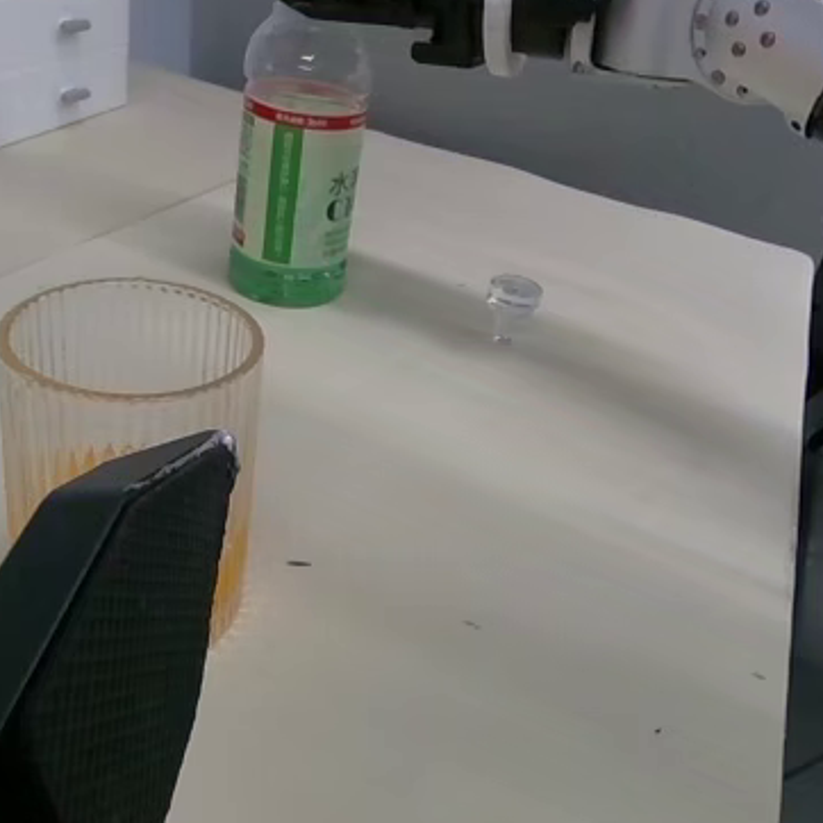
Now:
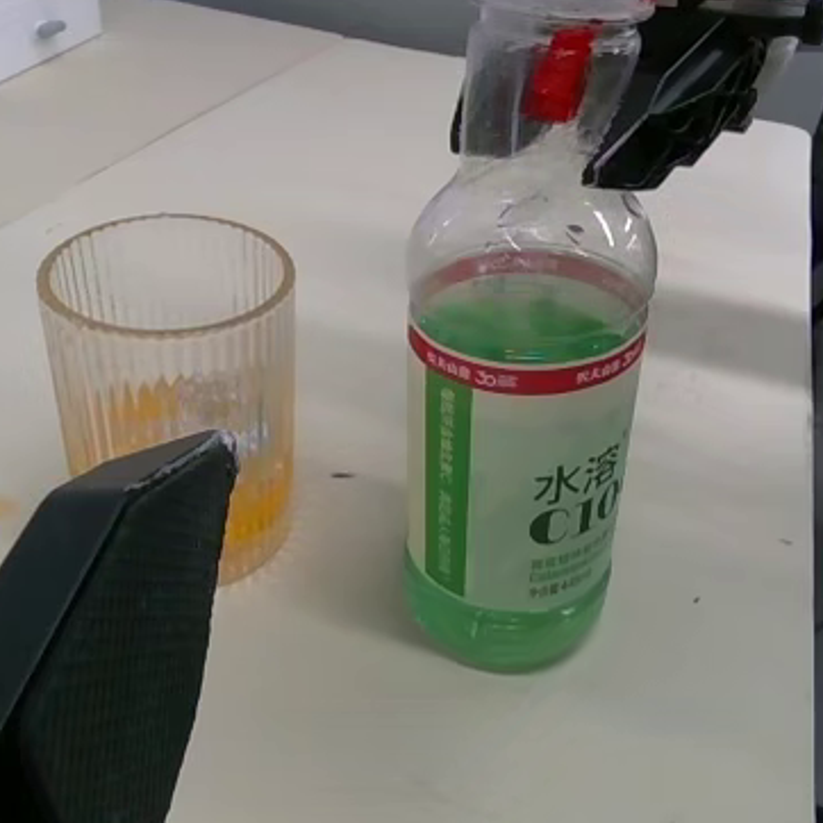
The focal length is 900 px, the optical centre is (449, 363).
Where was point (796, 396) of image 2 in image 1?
[781, 519]
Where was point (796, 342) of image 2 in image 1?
[786, 460]
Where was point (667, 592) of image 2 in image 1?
[627, 718]
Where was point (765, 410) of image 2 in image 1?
[745, 529]
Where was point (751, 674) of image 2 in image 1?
[710, 817]
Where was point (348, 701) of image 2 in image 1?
[270, 810]
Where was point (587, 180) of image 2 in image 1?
moved
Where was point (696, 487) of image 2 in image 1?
[668, 608]
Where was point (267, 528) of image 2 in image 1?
hidden
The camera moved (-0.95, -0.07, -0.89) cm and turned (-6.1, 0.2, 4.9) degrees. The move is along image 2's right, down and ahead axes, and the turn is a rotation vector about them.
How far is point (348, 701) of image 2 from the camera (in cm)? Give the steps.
Same point in image 1: (270, 810)
Lens distortion: small
With the camera's turn undone = (270, 810) rotated by (6.1, -0.2, -4.9) degrees = (308, 709)
Disparity in x = 308 - 348 = -40 px
Pixels from centre = 308 - 449 = -141 px
Depth = (focal length * move right - pixels from centre * move ahead) / disparity = (900 * (-0.95) - (-141) * (-0.89)) / (-40) = (-855 - 125.49) / (-40) = -980.49 / (-40) = 24.5 cm
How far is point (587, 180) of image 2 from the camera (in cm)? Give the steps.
Same point in image 1: it moved, so can't triangulate
Estimated depth ~ 19.9 cm
